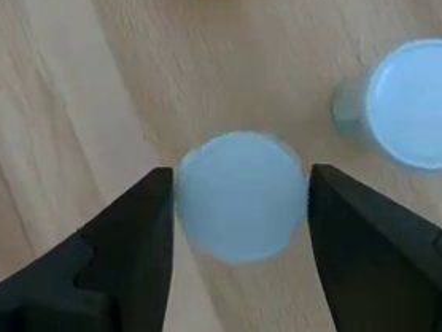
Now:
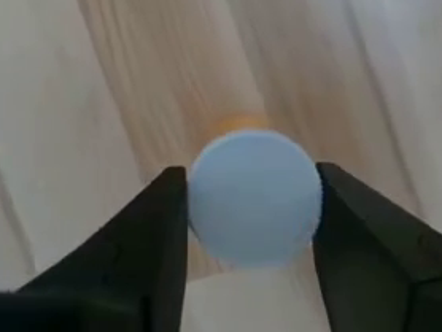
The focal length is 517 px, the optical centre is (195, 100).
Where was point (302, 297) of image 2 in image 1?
out of view
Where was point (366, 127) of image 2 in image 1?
out of view
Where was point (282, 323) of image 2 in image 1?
out of view
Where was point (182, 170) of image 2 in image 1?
on the gripper
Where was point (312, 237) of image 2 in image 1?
on the gripper
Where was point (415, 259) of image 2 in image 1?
on the gripper
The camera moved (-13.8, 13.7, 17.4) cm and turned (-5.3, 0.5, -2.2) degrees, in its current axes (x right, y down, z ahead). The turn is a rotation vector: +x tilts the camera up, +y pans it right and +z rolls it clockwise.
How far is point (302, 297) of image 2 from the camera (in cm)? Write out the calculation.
In image 1: out of view, so can't triangulate
Depth by eye ≈ 16.4 cm
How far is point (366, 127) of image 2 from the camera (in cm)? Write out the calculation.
In image 1: out of view, so can't triangulate
Depth by eye ≈ 15.8 cm
